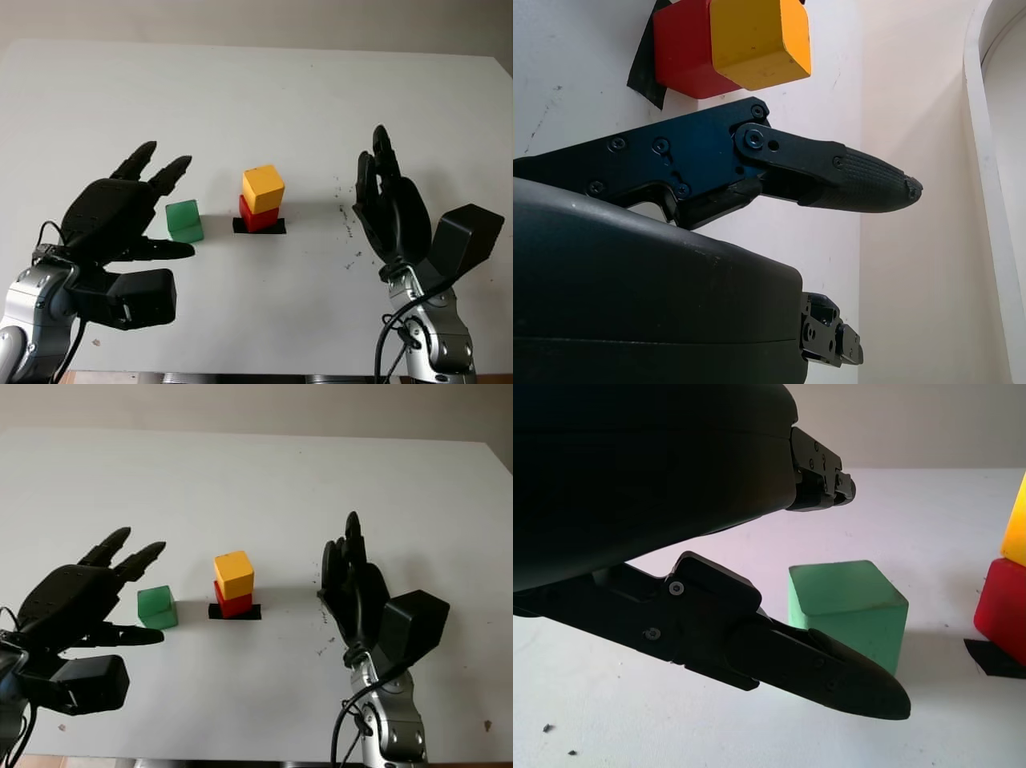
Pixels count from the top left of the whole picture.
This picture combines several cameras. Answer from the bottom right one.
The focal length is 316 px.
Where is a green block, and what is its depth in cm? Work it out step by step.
Location: (850, 609)
Opposite edges: (788, 572), (903, 629)
Span in pixels = sqrt((903 - 788)^2 + (629 - 572)^2) = 128 px
Real span: about 6.0 cm
Distance = focal length * real span / span in pixels = 316 * 6.0 / 128 = 14.8 cm
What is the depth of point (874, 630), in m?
0.139
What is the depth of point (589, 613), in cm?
7.4
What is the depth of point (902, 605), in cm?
13.5
